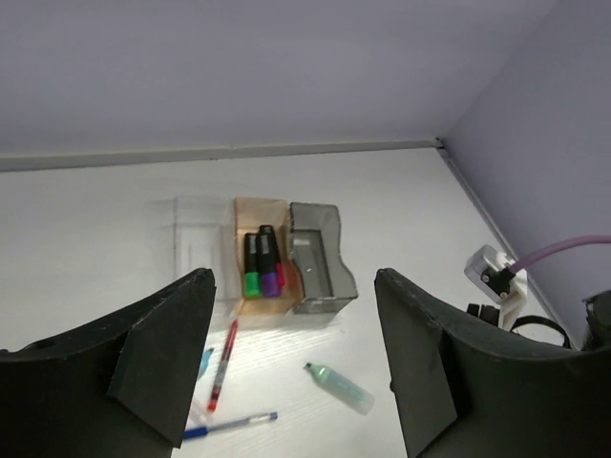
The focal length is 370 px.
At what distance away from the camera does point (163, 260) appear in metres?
0.523

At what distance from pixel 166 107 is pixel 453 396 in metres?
0.618

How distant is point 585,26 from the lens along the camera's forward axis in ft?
2.108

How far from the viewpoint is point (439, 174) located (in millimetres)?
850

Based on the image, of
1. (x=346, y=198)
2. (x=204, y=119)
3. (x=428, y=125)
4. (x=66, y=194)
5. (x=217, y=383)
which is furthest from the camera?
(x=428, y=125)

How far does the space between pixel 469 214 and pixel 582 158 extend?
0.728 feet

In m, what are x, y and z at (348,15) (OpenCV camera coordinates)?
(0.061, -0.330, 0.559)

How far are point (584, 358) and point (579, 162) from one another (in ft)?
2.634

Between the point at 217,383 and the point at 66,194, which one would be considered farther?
the point at 66,194

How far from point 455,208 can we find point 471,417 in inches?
31.28

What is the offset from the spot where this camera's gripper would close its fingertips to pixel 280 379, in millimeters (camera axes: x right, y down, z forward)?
(-31, 173, 336)

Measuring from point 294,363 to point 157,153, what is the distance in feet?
1.360

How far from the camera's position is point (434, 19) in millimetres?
619

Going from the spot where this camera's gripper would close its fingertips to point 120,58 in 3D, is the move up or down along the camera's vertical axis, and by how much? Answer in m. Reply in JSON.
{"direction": "up", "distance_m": 0.252}

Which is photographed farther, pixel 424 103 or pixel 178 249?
pixel 424 103

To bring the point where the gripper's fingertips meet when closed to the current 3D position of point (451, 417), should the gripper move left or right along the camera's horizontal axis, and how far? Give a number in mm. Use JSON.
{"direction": "right", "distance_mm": 34}

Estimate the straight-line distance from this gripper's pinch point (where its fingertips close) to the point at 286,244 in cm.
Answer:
40.8

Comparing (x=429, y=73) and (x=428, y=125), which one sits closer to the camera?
(x=429, y=73)

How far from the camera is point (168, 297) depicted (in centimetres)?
10.8

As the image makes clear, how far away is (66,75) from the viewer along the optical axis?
490mm

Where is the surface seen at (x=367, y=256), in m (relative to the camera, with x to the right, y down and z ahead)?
(0.102, 0.038, 0.647)

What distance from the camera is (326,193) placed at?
69.9 centimetres

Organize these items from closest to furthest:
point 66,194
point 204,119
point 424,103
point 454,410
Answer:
point 454,410 < point 66,194 < point 204,119 < point 424,103

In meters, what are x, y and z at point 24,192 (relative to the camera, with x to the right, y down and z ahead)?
(-0.394, -0.058, 0.513)

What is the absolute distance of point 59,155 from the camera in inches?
22.71

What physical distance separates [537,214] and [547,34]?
1.120ft

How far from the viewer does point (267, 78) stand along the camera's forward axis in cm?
60.6
